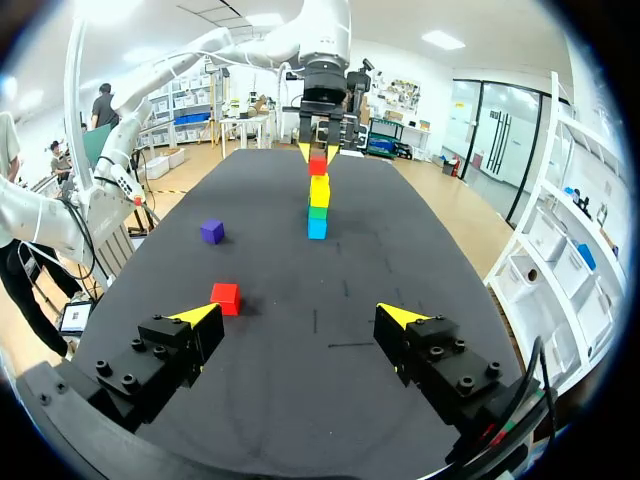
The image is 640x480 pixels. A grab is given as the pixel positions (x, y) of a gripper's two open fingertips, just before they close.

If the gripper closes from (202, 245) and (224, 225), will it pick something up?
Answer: Yes

